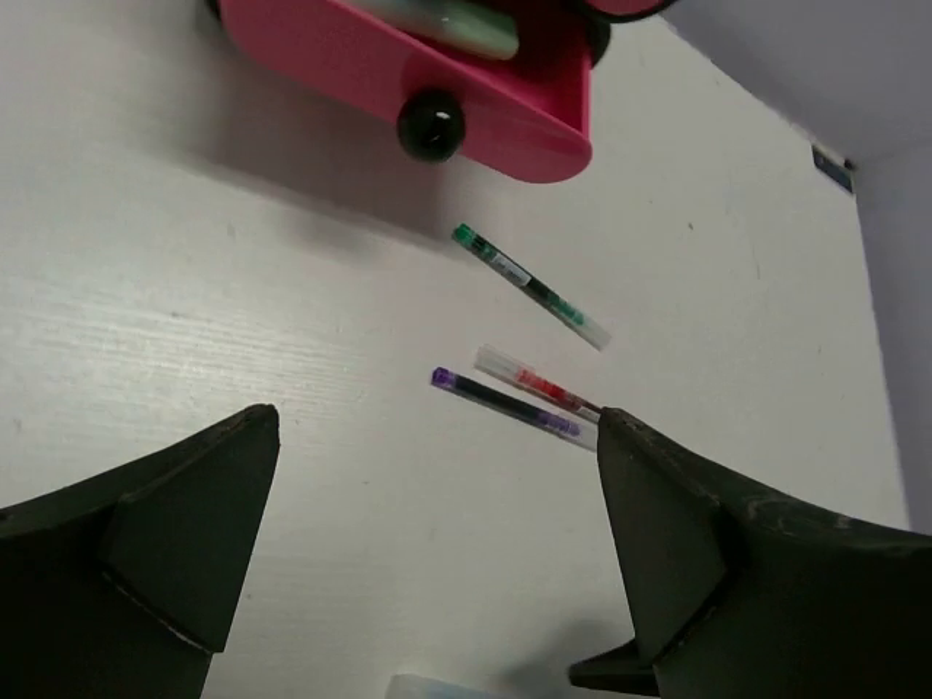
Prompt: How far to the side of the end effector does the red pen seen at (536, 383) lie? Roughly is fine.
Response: 2 inches to the right.

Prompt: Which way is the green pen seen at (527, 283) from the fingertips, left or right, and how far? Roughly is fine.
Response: 2 inches to the right.

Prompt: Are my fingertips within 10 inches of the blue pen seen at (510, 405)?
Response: Yes.

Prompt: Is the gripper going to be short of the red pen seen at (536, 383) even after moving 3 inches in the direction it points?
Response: Yes.

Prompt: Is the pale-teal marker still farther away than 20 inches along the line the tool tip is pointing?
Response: No.

